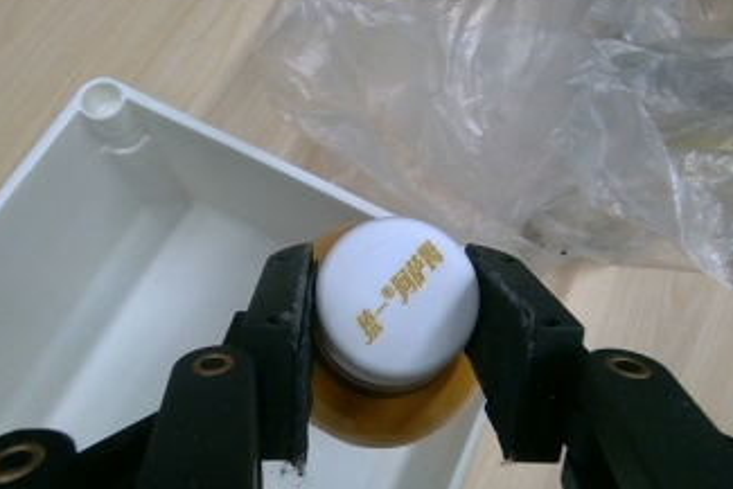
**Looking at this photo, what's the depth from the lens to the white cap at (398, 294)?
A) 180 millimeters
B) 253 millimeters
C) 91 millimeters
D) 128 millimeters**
C

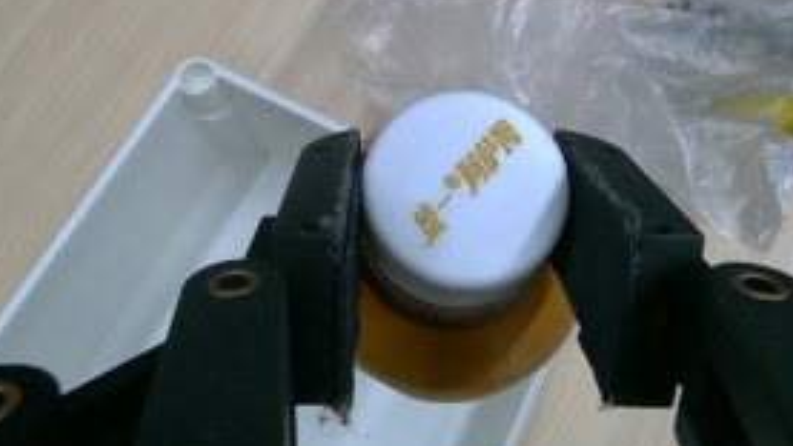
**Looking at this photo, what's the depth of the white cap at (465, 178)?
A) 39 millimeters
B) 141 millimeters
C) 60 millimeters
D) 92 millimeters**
D

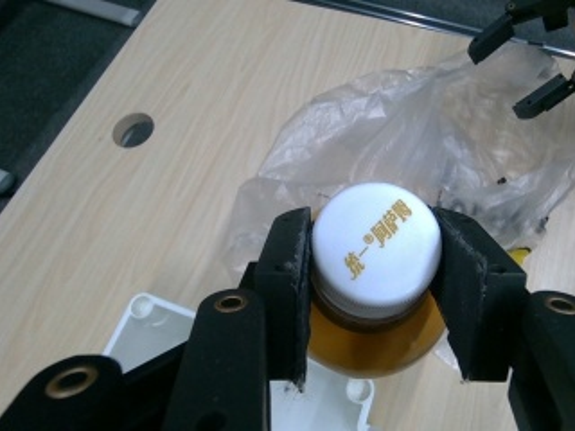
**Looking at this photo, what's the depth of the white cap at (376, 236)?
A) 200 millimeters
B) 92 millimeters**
B

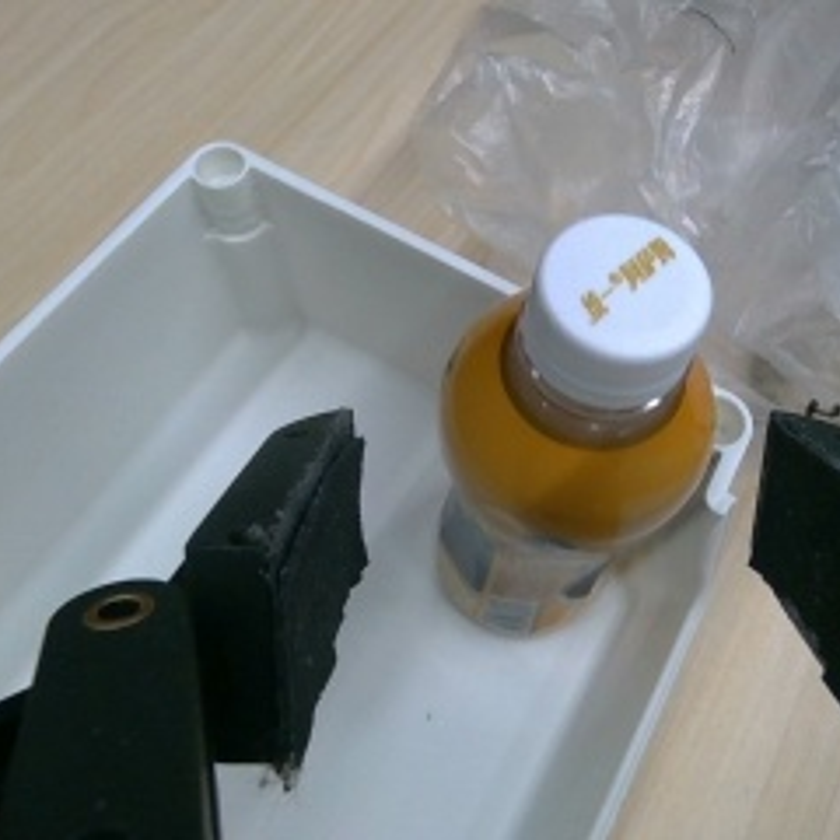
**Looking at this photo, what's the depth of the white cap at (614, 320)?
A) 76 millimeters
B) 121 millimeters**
B

